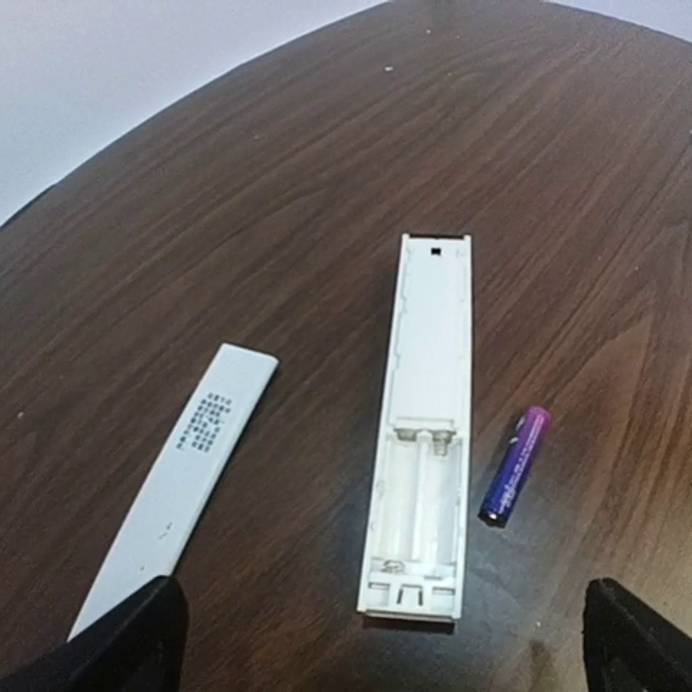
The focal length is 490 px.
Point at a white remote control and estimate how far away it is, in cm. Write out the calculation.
Position in the image: (424, 418)
Opposite edges: (379, 423), (470, 432)
Apparent size = √((470 - 379)² + (432 - 423)²) = 91 px
Physical size ≈ 3.0 cm
Distance = focal length × physical size / apparent size = 490 × 3.0 / 91 = 16.2 cm
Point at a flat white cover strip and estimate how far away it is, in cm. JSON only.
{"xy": [179, 485], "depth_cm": 17.0}
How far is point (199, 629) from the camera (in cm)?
14.3
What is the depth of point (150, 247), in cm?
26.0
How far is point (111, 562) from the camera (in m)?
0.154
